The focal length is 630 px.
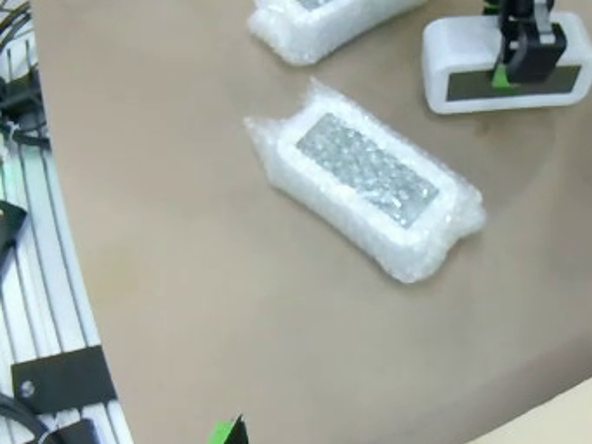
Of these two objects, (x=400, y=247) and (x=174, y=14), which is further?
(x=174, y=14)

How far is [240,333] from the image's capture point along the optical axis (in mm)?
471

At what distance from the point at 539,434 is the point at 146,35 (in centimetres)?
50.4

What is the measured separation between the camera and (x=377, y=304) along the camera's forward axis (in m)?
0.466

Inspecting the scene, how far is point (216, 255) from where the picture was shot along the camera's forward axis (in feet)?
1.634

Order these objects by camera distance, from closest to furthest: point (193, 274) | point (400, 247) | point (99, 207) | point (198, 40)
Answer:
point (400, 247), point (193, 274), point (99, 207), point (198, 40)

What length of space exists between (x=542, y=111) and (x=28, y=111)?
606mm

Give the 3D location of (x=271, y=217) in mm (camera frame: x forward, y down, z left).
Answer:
(505, -4, 20)

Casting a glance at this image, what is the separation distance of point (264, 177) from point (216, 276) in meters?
0.092

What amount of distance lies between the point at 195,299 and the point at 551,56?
315 millimetres

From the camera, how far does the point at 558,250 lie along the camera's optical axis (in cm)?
46.5

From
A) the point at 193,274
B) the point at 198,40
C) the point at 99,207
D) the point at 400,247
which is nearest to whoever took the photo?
the point at 400,247

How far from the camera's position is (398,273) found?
44.2 centimetres

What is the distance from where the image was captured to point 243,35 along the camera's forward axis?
0.582 meters

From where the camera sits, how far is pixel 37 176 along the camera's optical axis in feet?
2.377

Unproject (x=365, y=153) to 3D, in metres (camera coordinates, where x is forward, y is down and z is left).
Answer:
(0.461, -0.051, -0.051)

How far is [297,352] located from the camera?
1.509 ft

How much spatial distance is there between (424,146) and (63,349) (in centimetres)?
42.6

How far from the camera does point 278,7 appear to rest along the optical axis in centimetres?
52.6

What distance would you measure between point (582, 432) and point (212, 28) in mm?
481

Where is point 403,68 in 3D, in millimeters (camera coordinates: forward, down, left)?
(548, -139, -94)

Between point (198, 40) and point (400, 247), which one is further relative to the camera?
point (198, 40)

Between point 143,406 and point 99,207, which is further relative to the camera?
point 99,207
